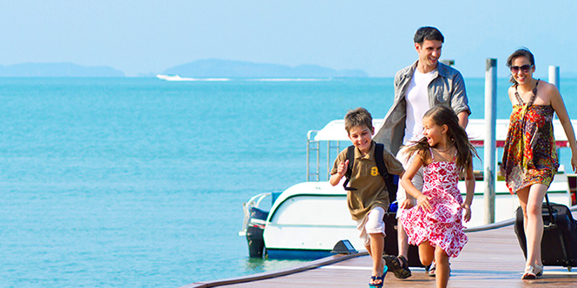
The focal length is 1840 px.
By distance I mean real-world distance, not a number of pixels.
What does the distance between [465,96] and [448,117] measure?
1836mm

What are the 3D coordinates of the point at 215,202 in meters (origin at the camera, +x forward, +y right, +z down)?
(59.80, -2.37, 1.90)

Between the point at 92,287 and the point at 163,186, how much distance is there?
35095 mm

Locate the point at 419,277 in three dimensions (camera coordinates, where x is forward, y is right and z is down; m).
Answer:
(13.16, 0.94, 0.95)

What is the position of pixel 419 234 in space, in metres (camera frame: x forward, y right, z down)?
(10.98, 0.78, 0.54)

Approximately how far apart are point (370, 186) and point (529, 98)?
56.9 inches

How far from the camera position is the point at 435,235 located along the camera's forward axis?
35.5 ft

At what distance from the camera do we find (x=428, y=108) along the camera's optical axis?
1278cm

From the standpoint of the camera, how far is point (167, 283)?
35729mm

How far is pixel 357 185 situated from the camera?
39.3ft

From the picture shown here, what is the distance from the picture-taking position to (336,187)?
31.0 m

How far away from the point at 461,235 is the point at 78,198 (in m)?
51.3

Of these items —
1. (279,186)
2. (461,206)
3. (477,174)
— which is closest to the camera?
(461,206)

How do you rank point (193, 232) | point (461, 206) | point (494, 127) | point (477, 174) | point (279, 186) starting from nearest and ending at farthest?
point (461, 206) → point (494, 127) → point (477, 174) → point (193, 232) → point (279, 186)

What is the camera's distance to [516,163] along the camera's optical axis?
1280 cm

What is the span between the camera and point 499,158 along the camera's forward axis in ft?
245

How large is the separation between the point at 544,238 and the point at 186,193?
52.8 m

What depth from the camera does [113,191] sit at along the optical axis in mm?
66841

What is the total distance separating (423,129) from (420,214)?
913mm

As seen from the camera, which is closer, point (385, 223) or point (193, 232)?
point (385, 223)

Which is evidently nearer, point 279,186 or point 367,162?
point 367,162

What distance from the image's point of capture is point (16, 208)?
187 ft

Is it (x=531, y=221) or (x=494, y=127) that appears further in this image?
(x=494, y=127)
